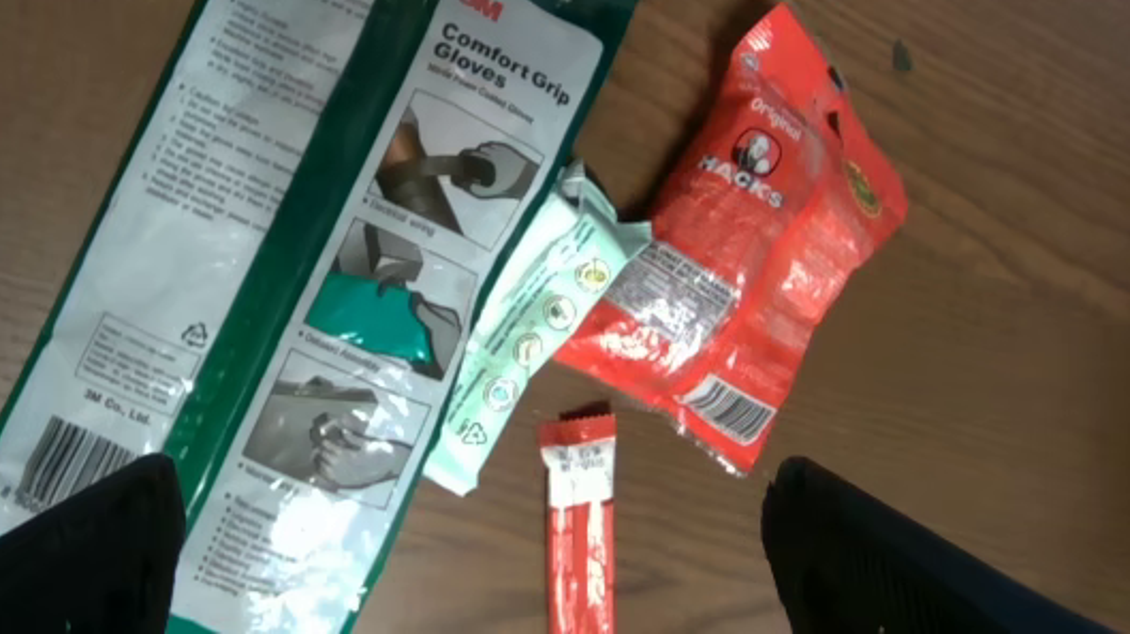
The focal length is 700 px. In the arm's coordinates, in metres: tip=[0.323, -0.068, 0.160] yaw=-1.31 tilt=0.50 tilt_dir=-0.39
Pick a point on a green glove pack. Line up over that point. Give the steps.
Green glove pack: at (385, 71)
Spot straight below the gripper: (332, 326)
Offset right in the picture ~ 0.019 m
Offset up in the picture ~ 0.085 m
Picture right, in the arm's axes = (cos(yaw), sin(yaw)) = (cos(-1.31), sin(-1.31)) = (0.258, -0.966)
Picture up, in the arm's axes = (-sin(yaw), cos(yaw)) = (0.966, 0.258)
Move = offset right * picture right + offset up * picture up = 0.019 * (0.258, -0.966) + 0.085 * (0.966, 0.258) = (0.087, 0.004) m
Goal = tip + move = (0.323, -0.068) + (0.087, 0.004) = (0.410, -0.064) m
Length of the move = sqrt(0.087**2 + 0.004**2) = 0.087 m
Lined up to begin with (within 0.02 m)? 0.087 >= 0.02, so no
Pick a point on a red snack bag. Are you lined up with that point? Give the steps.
Red snack bag: at (778, 208)
Spot straight below the gripper: (332, 326)
Offset right in the picture ~ 0.166 m
Offset up in the picture ~ 0.041 m
Picture right, in the arm's axes = (cos(yaw), sin(yaw)) = (cos(-1.31), sin(-1.31)) = (0.258, -0.966)
Picture up, in the arm's axes = (-sin(yaw), cos(yaw)) = (0.966, 0.258)
Move = offset right * picture right + offset up * picture up = 0.166 * (0.258, -0.966) + 0.041 * (0.966, 0.258) = (0.082, -0.150) m
Goal = tip + move = (0.323, -0.068) + (0.082, -0.150) = (0.405, -0.218) m
Length of the move = sqrt(0.082**2 + (-0.150)**2) = 0.171 m
Lined up (within 0.02 m)? 0.171 >= 0.02, so no
